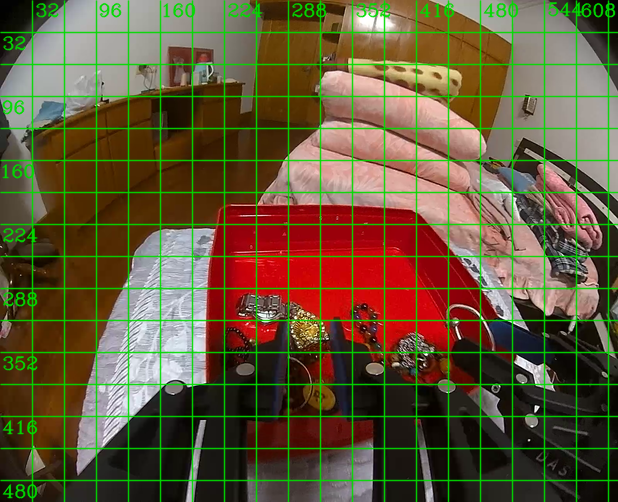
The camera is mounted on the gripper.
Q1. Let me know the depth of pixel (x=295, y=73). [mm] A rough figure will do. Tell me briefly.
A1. The picture puts pixel (x=295, y=73) at a depth of 2679 millimetres.

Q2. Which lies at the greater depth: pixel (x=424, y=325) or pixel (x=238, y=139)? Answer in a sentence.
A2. Between pixel (x=424, y=325) and pixel (x=238, y=139), the greater distance from the camera belongs to pixel (x=238, y=139).

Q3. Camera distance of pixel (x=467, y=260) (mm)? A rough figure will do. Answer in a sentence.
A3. Relative to the camera, pixel (x=467, y=260) sits at a depth of 350 millimetres.

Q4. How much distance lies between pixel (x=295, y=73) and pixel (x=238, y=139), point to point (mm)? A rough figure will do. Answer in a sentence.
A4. In the real scene, pixel (x=295, y=73) and pixel (x=238, y=139) are separated by 1661 millimetres, point to point.

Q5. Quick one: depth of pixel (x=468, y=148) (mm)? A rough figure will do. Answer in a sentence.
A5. Seen from the camera, pixel (x=468, y=148) lies at a depth of 639 millimetres.

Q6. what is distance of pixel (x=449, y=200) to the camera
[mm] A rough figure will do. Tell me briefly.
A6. The distance between the lens and pixel (x=449, y=200) is 706 millimetres.

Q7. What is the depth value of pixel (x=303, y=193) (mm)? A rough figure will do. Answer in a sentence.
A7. The estimated depth of pixel (x=303, y=193) from the camera is 659 millimetres.

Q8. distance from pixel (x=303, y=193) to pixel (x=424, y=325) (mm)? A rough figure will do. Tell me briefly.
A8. As the crow flies, pixel (x=303, y=193) to pixel (x=424, y=325) is 518 millimetres.

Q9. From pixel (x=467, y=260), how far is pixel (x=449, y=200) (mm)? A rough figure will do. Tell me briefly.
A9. Between pixel (x=467, y=260) and pixel (x=449, y=200), the distance is 466 millimetres.

